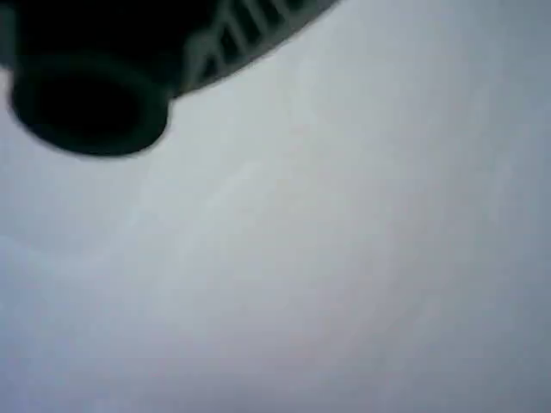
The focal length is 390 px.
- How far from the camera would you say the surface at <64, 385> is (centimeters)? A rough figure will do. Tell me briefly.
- Along the camera's viewing axis, the surface at <64, 385> is 25 cm out.
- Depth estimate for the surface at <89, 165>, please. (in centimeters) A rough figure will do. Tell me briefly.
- The depth of the surface at <89, 165> is 25 cm.
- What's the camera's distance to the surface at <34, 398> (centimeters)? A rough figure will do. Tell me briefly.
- The surface at <34, 398> lies at roughly 25 cm from the camera.
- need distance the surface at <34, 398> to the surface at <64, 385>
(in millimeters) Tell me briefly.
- The 3D distance between the surface at <34, 398> and the surface at <64, 385> comes to 21 mm.
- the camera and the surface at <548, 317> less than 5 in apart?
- No.
